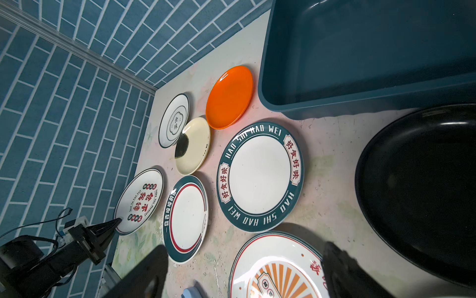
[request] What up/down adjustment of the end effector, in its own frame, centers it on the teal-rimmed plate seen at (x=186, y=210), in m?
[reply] down: 0.215
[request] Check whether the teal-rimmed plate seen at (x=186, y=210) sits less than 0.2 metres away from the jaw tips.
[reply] nope
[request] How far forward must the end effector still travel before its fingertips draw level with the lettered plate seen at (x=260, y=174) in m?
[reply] 0.195
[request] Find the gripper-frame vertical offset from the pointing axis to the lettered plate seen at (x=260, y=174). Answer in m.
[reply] down: 0.078
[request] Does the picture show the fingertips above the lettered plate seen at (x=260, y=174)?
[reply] nope
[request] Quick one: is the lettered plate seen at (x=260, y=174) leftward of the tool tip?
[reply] nope
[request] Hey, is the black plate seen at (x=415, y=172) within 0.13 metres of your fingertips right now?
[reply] nope
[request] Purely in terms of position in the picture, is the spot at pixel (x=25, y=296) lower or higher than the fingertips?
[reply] lower
